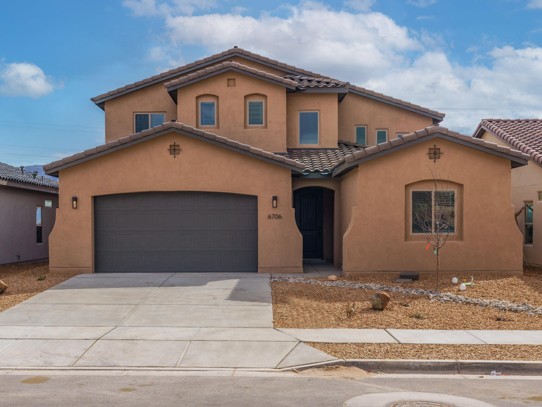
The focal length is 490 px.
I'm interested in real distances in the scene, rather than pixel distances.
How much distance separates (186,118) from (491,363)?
43.8 ft

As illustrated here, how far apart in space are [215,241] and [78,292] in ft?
14.2

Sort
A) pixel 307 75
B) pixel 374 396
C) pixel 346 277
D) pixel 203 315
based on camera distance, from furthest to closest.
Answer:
pixel 307 75, pixel 346 277, pixel 203 315, pixel 374 396

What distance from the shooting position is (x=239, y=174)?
14.9 metres

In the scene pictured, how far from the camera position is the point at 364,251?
14.0 metres

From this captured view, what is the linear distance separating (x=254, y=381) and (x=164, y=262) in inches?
364

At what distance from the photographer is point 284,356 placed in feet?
24.0

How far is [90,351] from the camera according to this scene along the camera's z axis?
760cm

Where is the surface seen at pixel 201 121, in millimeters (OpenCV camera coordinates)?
(-2515, -2949, 17697)

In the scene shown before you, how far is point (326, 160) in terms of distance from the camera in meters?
16.4

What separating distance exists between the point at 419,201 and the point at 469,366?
777cm

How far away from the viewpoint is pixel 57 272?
14.9 m

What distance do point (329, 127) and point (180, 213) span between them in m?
6.65

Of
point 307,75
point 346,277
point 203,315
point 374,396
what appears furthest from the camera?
point 307,75

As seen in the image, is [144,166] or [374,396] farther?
[144,166]

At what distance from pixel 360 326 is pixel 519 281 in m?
6.42

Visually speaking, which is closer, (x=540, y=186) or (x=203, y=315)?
(x=203, y=315)

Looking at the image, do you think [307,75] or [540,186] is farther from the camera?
[307,75]

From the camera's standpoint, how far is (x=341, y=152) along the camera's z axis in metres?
17.6

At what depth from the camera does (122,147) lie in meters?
14.5

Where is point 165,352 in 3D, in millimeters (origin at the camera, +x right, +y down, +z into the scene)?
(-1633, 2292, 7571)

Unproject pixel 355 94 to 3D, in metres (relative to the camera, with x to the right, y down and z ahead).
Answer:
(3.48, -4.48, 20.06)

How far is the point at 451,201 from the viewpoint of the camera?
46.5 feet
